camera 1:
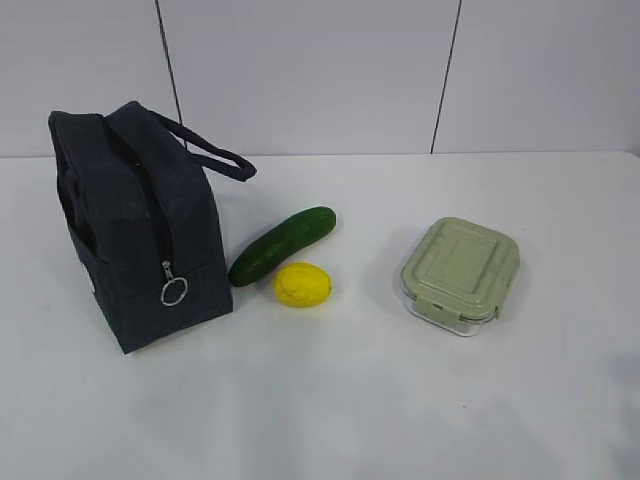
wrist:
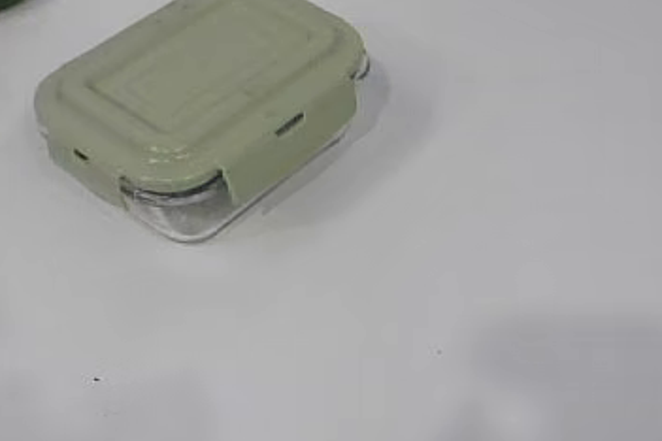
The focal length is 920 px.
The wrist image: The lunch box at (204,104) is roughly 14.6 cm across.
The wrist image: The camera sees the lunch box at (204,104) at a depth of 41.1 cm.
